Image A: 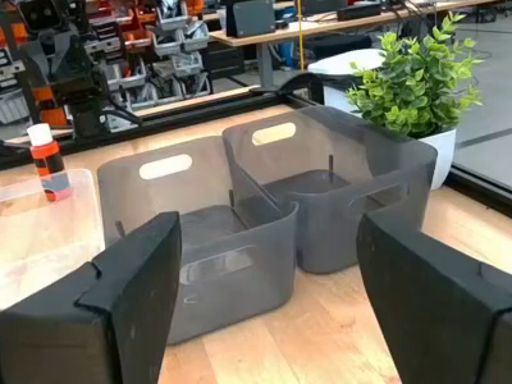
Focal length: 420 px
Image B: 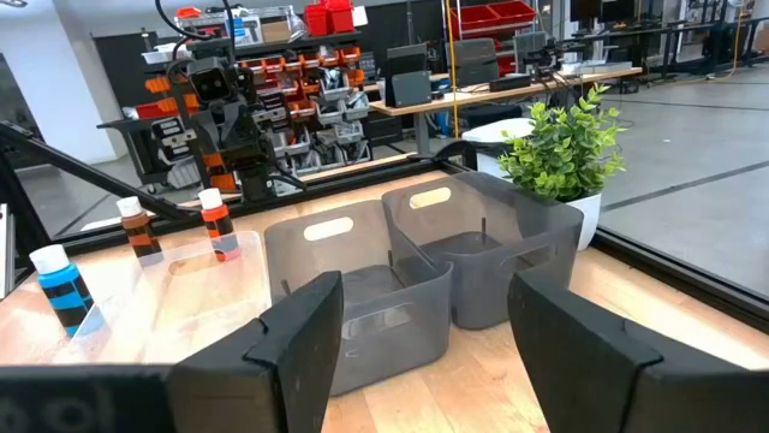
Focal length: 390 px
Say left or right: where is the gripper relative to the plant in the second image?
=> Left.
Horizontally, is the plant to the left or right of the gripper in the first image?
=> Right.
